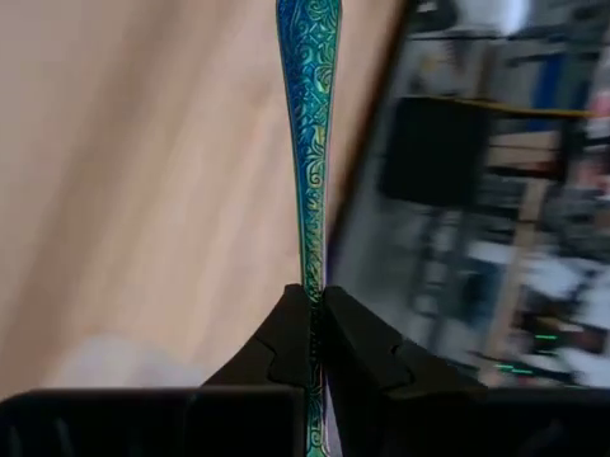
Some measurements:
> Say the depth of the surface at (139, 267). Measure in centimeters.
roughly 25cm
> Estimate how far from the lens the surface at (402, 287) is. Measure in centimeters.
roughly 307cm
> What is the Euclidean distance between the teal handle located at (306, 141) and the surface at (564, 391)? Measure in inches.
roughly 3in
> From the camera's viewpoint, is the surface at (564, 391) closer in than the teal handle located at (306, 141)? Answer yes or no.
yes
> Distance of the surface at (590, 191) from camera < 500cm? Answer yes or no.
yes
